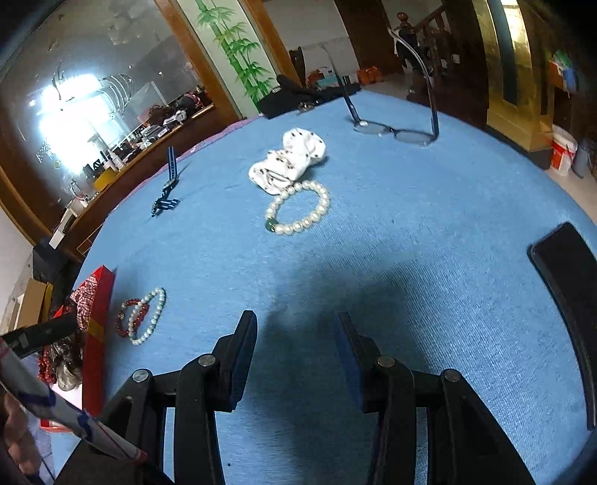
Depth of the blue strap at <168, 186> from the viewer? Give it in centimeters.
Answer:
42.5 centimeters
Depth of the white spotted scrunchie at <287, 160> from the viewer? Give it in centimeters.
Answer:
21.5 centimeters
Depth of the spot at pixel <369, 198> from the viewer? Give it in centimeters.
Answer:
19.8 centimeters
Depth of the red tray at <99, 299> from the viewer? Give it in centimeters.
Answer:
24.7 centimeters
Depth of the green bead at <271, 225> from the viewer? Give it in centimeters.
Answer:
21.4 centimeters
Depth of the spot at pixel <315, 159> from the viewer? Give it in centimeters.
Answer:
23.3 centimeters
